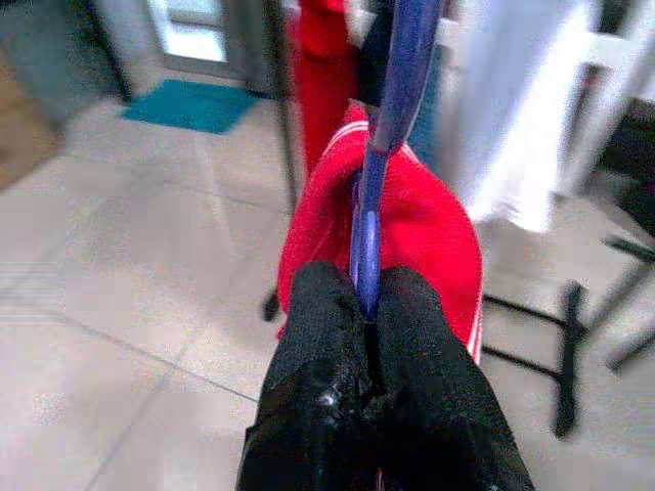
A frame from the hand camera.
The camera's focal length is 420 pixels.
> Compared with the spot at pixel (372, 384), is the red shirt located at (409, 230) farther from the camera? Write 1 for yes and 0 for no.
1
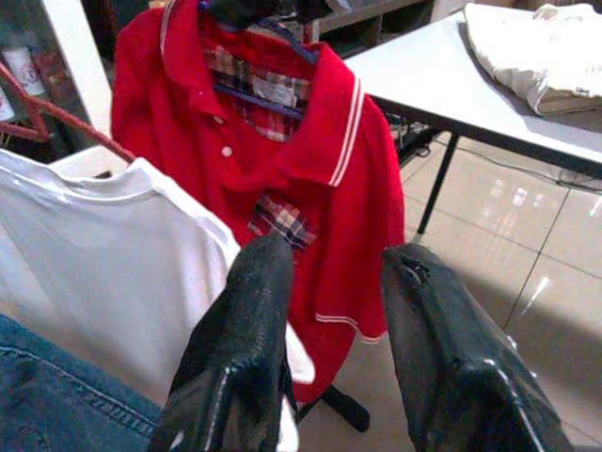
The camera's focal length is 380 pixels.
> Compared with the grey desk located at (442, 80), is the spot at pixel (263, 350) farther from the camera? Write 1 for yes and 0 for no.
0
